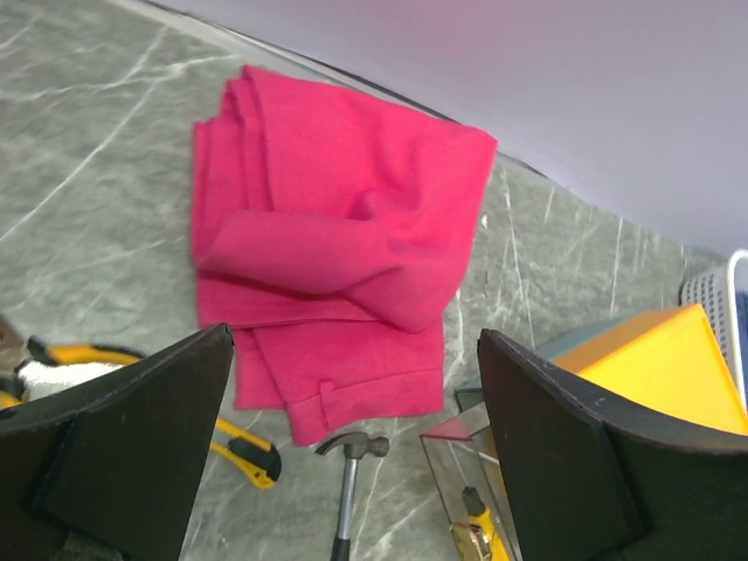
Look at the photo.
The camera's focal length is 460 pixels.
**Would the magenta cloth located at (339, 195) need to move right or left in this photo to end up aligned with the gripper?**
Right

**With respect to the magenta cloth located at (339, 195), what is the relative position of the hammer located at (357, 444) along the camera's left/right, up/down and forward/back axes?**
Right: 0.018 meters, down: 0.226 meters, back: 0.038 meters

